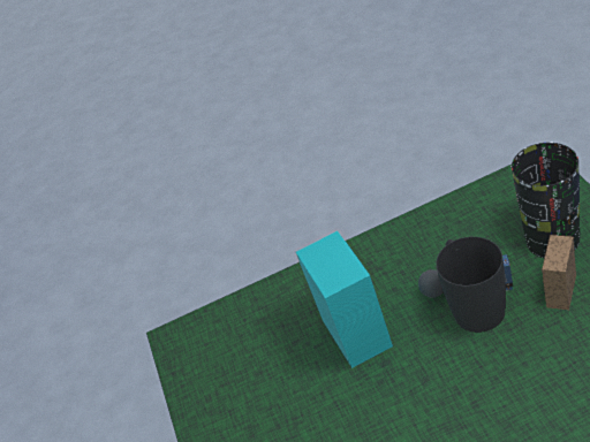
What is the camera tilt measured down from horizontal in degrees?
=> 42
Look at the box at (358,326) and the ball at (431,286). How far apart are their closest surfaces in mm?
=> 75
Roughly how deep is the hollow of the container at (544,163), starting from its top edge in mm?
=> 148
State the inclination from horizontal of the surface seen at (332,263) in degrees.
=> 0
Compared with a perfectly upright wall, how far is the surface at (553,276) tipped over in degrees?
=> 1
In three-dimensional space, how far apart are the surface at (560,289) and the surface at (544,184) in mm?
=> 173
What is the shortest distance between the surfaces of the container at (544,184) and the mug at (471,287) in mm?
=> 79
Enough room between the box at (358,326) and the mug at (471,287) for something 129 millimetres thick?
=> no
